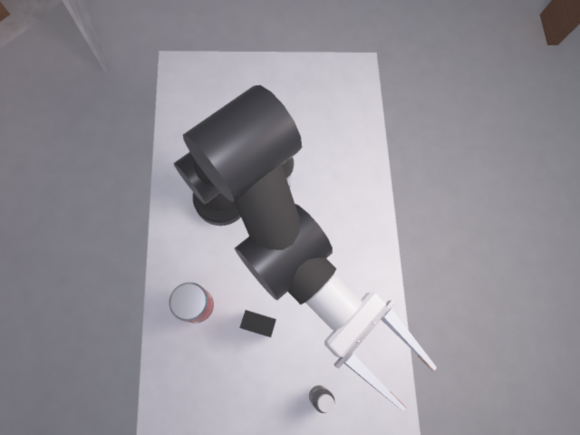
Question: What's the depth to the can at (191, 303) (m)? Return JSON.
Answer: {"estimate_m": 0.79}

Question: Is the point at (426, 121) in front of the point at (358, 395), as seen from the camera? Return JSON.
Answer: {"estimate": false}

Question: Work out how far the point at (570, 299) is from the camera's viewpoint. (in m) Return JSON.
Answer: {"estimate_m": 1.60}

Question: Quick one: depth of the bottle at (322, 399) (m)? Return JSON.
Answer: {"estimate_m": 0.76}

Question: The can at (191, 303) is how far from the bottle at (322, 399) (m)? Return JSON.
Answer: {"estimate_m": 0.30}

Question: Which sits closer to the camera, the point at (269, 98) or the box at (257, 323), in this frame? Return JSON.
Answer: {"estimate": "point at (269, 98)"}

Question: Tell me the distance between the camera and the point at (4, 172). (in m) Return JSON.
Answer: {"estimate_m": 1.60}

